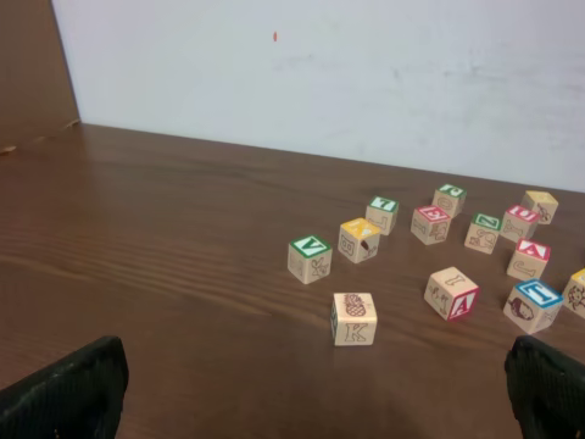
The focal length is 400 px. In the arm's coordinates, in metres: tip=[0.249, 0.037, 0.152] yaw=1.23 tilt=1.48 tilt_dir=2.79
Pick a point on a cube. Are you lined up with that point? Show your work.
Cube: at (352, 318)
Spot straight below the gripper: below the picture
Offset right in the picture ≈ 0.040 m
Offset up in the picture ≈ 0.149 m
Picture right, in the arm's axes = (cos(yaw), sin(yaw)) = (cos(1.23), sin(1.23)) = (0.334, 0.942)
Picture up, in the arm's axes = (-sin(yaw), cos(yaw)) = (-0.942, 0.334)
Move = offset right × picture right + offset up × picture up = 0.040 × (0.334, 0.942) + 0.149 × (-0.942, 0.334) = (-0.127, 0.087) m
Goal = tip + move = (0.249, 0.037) + (-0.127, 0.087) = (0.122, 0.124) m
Length of the move = √((-0.127)² + 0.087²) = 0.154 m
Lined up (within 0.02 m)? 0.154 ≥ 0.02, so no
